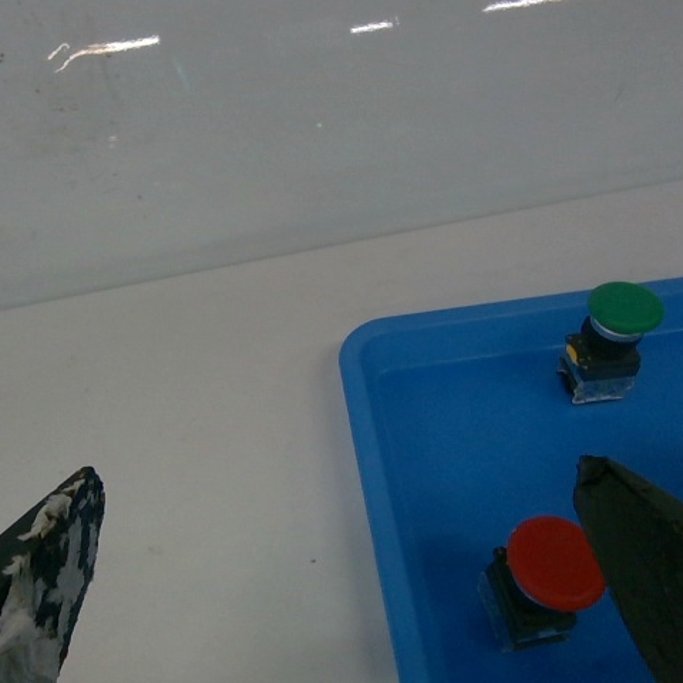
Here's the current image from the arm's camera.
For 'the gripper does not have the red button @ (554,565) on its ___ side' to be inaccurate in the camera view, which word goes in the blank, left or right?
right
Working up from the photo's lower edge, would the red button @ (554,565) be met later than the green-capped button @ (622,308)?
no
